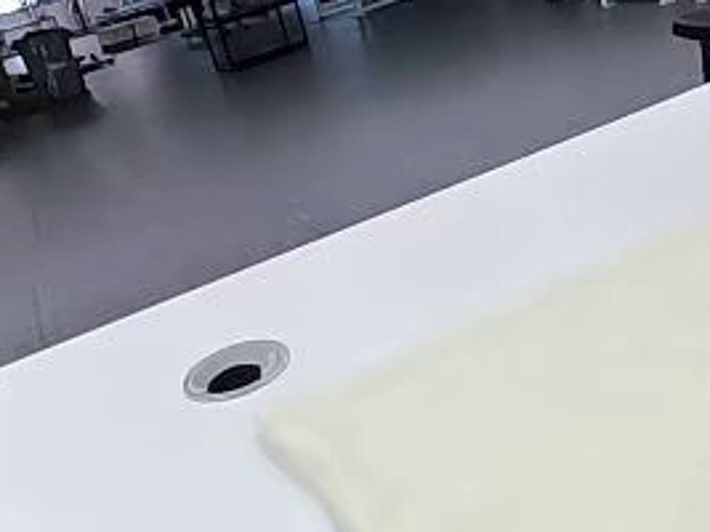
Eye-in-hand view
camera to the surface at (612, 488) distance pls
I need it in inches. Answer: 11.7in
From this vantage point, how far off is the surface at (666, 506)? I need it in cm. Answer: 27.9cm
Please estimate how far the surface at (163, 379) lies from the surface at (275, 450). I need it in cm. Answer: 14.6cm
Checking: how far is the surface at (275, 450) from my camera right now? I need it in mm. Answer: 398mm
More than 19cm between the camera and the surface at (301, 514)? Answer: Yes
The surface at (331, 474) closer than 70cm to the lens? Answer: Yes
